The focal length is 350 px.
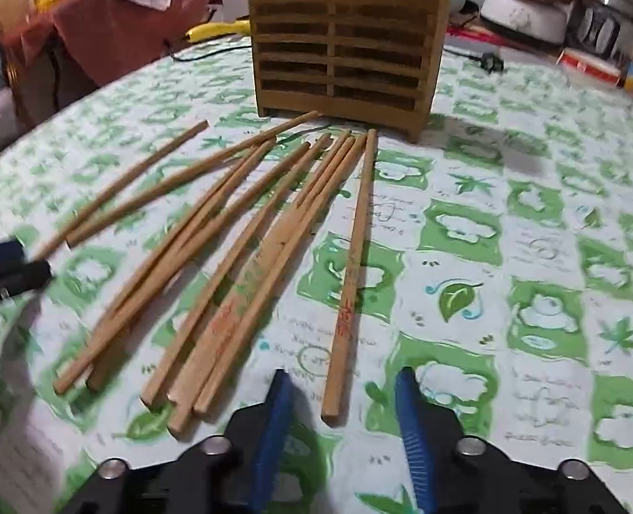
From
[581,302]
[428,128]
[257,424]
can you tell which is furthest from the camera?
[428,128]

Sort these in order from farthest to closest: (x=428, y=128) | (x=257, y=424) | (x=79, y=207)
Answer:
(x=428, y=128), (x=79, y=207), (x=257, y=424)

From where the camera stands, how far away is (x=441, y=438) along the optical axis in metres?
0.075

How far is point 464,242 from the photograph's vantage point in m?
0.170

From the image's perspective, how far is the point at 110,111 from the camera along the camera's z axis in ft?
1.152

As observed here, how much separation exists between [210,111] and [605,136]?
419 millimetres

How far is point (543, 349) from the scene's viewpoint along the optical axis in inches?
4.87

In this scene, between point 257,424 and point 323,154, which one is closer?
point 257,424

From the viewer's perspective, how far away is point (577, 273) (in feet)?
0.494

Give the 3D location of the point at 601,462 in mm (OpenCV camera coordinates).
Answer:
(109, 77, 85)

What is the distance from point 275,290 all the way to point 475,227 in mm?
111

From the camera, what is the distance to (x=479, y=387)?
0.380 feet

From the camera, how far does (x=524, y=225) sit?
0.583 feet

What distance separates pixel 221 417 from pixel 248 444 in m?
0.043

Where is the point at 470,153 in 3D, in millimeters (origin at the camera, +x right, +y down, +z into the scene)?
(111, -78, 235)

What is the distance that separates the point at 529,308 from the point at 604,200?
147mm

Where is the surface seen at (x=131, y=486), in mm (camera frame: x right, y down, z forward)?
(-44, 51, 60)

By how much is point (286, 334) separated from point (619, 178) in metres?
0.306

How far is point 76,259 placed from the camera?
17.5 centimetres

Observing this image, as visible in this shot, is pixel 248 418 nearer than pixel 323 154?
Yes

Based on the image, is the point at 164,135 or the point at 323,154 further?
the point at 164,135

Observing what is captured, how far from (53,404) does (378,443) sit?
13.8cm

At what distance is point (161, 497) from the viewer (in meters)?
0.060
